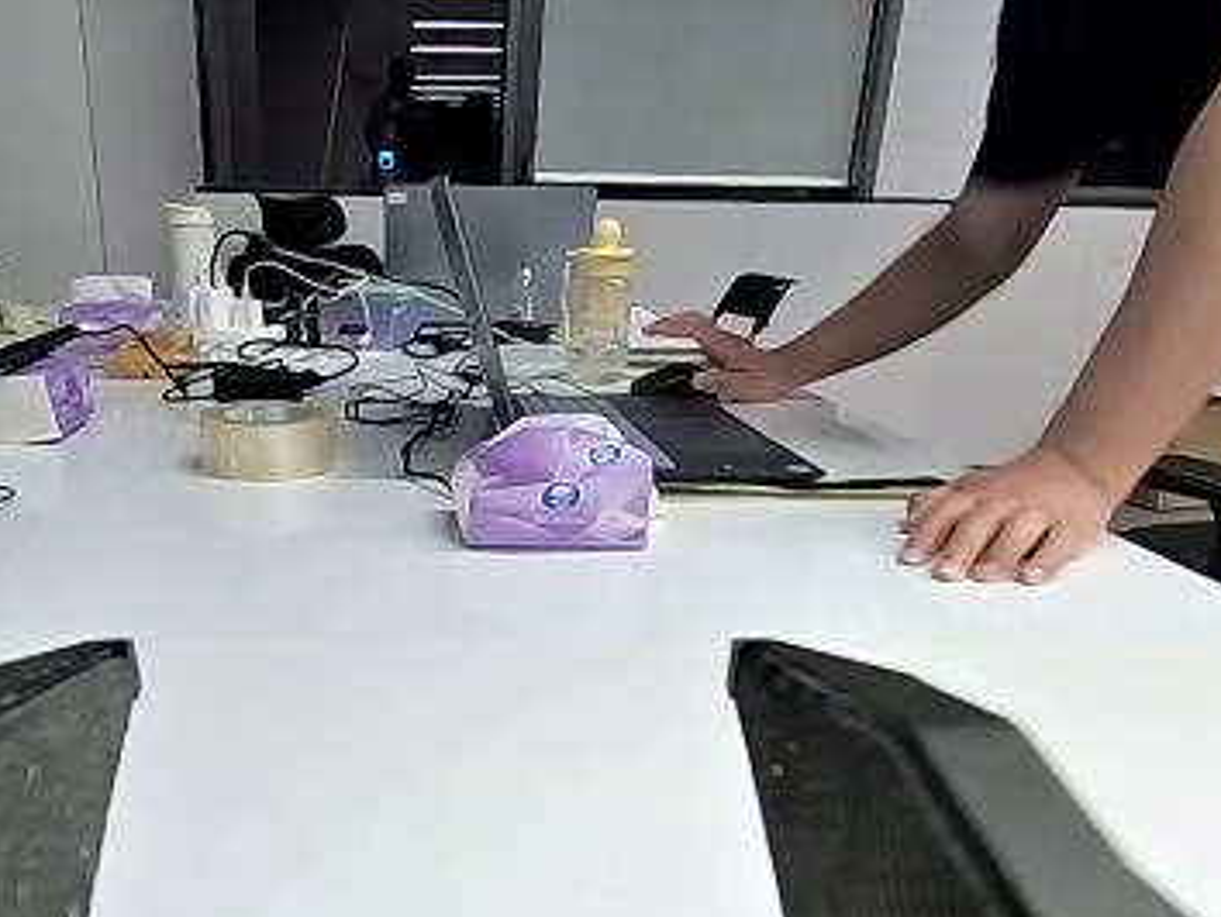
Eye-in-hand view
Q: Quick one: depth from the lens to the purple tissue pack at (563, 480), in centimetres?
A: approximately 64.7 centimetres
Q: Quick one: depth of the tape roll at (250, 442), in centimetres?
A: approximately 80.3 centimetres
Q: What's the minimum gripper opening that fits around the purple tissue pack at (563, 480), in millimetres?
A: approximately 87 millimetres
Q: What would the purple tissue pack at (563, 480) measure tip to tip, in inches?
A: approximately 5.0 inches
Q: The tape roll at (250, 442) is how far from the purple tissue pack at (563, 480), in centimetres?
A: approximately 27.9 centimetres
